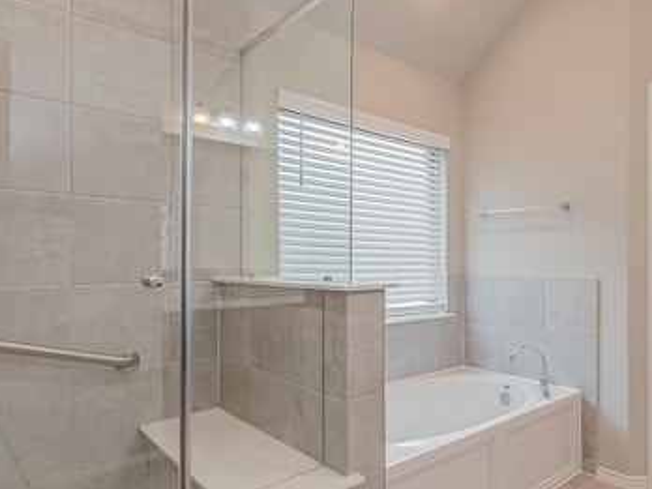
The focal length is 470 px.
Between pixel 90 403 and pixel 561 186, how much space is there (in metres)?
2.39

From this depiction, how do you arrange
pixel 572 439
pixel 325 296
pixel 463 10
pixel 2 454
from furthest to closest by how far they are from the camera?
1. pixel 463 10
2. pixel 572 439
3. pixel 2 454
4. pixel 325 296

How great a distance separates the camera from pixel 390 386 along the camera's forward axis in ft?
8.56

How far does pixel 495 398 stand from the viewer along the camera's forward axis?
2.55 metres

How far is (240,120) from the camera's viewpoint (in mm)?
2232

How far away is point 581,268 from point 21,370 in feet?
8.05

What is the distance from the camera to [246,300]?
1968mm

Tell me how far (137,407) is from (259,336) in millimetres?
563

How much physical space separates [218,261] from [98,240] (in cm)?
43

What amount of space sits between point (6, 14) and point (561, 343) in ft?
8.97

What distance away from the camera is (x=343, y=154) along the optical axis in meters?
2.32

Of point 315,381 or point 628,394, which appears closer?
point 315,381

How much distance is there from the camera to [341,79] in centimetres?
228

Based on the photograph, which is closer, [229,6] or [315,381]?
[315,381]

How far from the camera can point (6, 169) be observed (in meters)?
1.91

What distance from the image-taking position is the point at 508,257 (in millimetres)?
2740

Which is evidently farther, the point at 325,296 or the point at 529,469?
the point at 529,469

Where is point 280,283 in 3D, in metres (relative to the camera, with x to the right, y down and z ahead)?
(-0.14, 0.15, 1.86)

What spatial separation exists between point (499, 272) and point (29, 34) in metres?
2.42

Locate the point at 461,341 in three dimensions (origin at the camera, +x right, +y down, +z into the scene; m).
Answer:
(0.92, 0.65, 3.01)

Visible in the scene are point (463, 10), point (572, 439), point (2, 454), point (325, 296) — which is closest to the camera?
point (325, 296)

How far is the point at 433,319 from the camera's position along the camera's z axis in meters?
2.89

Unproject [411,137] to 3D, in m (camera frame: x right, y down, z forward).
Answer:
(0.55, -0.65, 2.87)
